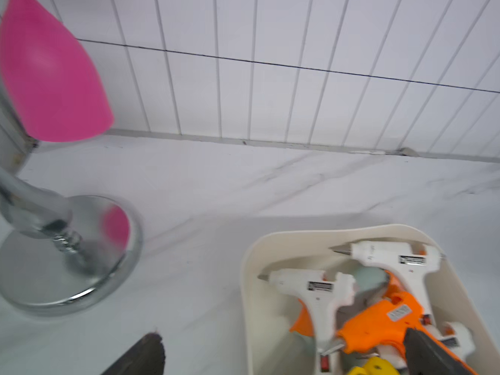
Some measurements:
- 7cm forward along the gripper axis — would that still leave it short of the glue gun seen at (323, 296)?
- yes
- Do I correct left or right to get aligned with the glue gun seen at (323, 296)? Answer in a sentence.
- Aligning the TCP with the glue gun seen at (323, 296) requires a shift to the right.
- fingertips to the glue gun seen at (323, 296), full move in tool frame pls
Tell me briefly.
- Move the gripper 5.0cm to the right, 11.5cm down and 12.9cm forward.
